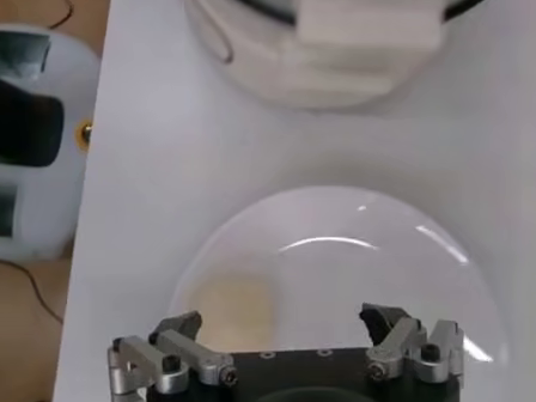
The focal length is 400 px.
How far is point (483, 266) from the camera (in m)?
0.402
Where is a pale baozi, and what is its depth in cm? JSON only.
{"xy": [232, 312], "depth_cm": 35.4}
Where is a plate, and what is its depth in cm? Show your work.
Position in the image: (402, 249)
Edges: (194, 258), (490, 294)
Span in pixels = √((490 - 194)² + (294 - 258)²) = 298 px
Real span ≈ 29.0 cm
Distance = focal length · real span / span in pixels = 400 · 29.0 / 298 = 38.9 cm
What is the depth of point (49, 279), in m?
1.085
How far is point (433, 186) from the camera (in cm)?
41.2
